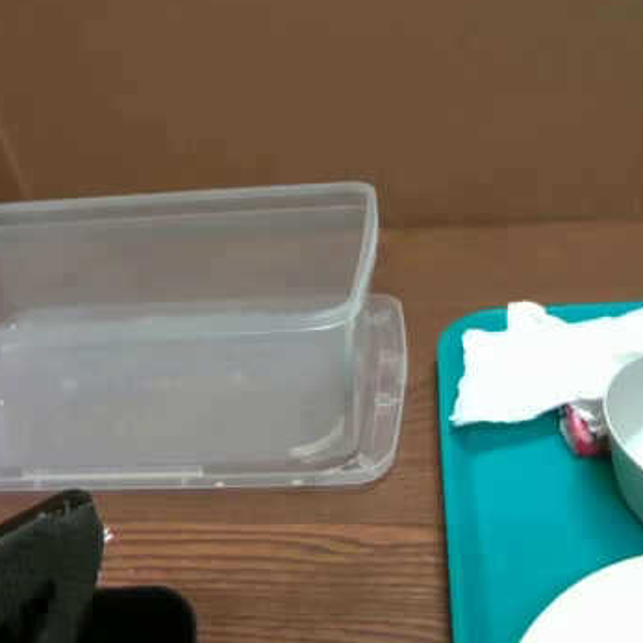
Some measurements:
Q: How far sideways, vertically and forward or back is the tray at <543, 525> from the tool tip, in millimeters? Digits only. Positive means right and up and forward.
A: [+73, -147, +143]
